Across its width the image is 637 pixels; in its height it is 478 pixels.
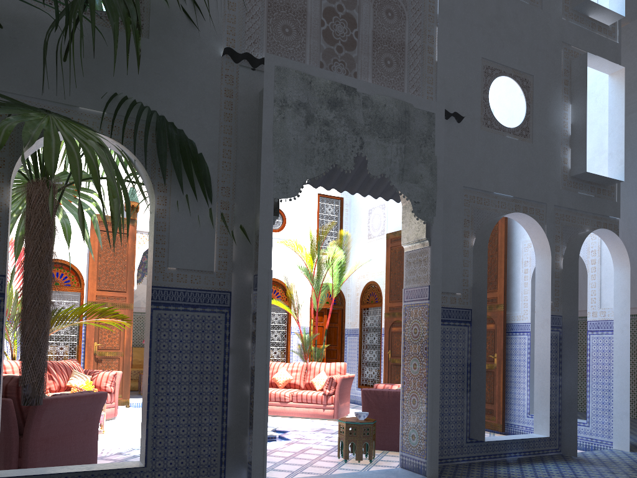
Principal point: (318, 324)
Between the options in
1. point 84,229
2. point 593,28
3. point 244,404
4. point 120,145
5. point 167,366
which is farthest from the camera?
point 593,28

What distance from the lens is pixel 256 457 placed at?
2.88 meters

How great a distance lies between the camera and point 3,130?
2.21 m

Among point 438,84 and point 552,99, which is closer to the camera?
point 438,84

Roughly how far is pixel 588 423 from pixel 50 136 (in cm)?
477

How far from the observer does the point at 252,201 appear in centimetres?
322

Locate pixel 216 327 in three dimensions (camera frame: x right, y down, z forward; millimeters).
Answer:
(-577, 15, 3093)

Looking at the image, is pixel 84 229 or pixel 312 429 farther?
pixel 312 429

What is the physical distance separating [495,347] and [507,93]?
2798mm

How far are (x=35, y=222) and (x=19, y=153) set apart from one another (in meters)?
0.42

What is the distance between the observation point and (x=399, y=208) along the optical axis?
25.4ft

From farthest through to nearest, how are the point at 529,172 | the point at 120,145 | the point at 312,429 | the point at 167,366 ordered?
the point at 312,429 → the point at 529,172 → the point at 167,366 → the point at 120,145

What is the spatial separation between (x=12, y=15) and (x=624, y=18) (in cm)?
748

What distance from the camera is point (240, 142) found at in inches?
126

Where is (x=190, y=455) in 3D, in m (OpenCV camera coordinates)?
(-0.71, 0.72, 3.01)

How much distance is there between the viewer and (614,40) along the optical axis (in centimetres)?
480

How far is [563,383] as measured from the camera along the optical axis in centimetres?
437

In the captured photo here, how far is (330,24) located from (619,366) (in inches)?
140

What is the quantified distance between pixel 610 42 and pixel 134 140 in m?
4.29

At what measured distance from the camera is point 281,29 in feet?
10.9

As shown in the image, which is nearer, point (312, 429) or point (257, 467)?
point (257, 467)

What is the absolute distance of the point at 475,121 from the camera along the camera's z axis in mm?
4017

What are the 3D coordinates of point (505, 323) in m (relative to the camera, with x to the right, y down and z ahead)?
(1.98, -0.01, 5.76)
